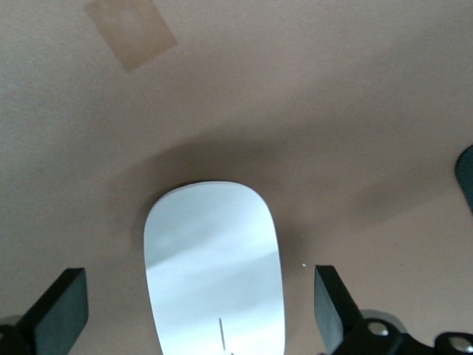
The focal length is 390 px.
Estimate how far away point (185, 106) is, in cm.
16.1
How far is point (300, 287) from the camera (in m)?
0.194
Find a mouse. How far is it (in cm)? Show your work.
Pixel: (211, 246)
Edge pixels: (146, 278), (280, 269)
Apparent size = sqrt((280 - 146)**2 + (278 - 269)**2) = 134 px
True size ~ 6.0 cm
Depth = focal length * true size / apparent size = 390 * 6.0 / 134 = 17.5 cm
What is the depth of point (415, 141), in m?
0.175
